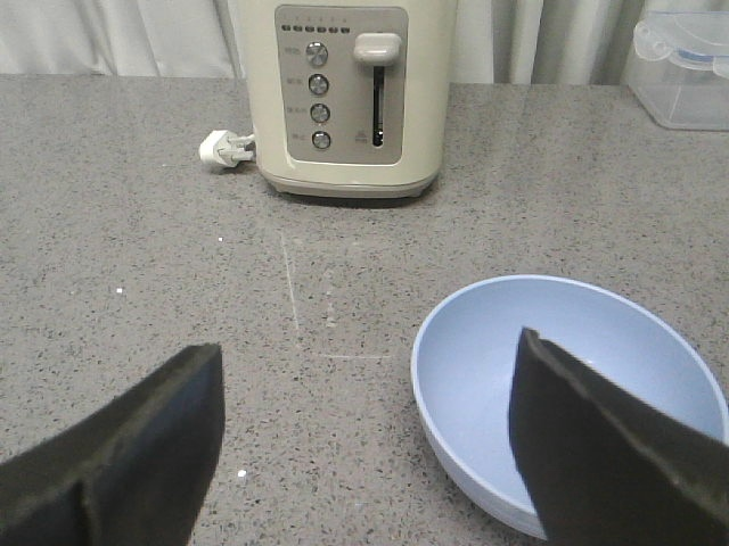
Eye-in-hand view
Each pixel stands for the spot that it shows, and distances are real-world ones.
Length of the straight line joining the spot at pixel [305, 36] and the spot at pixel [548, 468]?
About 31.7 cm, straight-line.
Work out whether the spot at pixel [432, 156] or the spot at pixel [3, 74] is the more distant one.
The spot at pixel [3, 74], by depth.
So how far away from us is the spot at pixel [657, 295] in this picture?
Roughly 37.0 cm from the viewpoint.
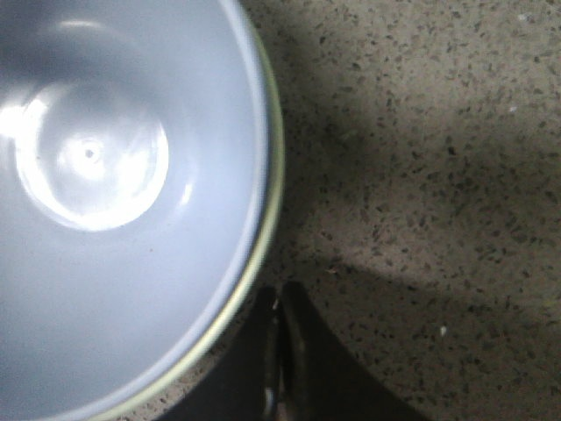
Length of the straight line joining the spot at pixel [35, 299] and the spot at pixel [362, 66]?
About 13.5 cm, straight-line.
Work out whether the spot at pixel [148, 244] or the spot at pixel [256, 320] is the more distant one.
The spot at pixel [148, 244], by depth.
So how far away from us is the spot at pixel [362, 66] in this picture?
Roughly 15.4 cm from the viewpoint.
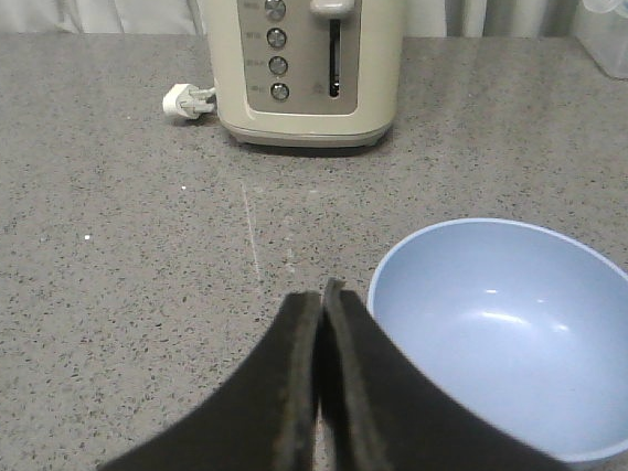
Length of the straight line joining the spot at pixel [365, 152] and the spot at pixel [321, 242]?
About 11.3 cm, straight-line.
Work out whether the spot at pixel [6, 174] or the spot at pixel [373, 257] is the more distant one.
The spot at pixel [6, 174], by depth.
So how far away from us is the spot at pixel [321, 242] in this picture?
Roughly 37.0 cm from the viewpoint.
